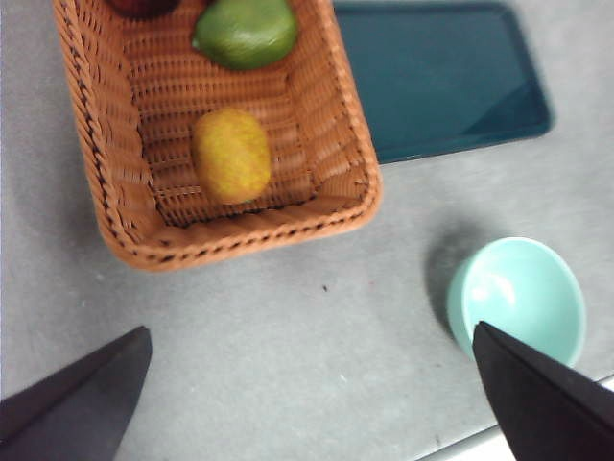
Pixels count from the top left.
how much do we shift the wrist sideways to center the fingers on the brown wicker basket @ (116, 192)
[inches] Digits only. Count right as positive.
-4.9
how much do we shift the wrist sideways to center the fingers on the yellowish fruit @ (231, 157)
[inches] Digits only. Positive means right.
-2.3
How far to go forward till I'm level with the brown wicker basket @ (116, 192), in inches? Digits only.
6.3
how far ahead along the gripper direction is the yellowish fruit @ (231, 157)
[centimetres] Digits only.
19.9
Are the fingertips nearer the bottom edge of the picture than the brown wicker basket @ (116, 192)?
yes
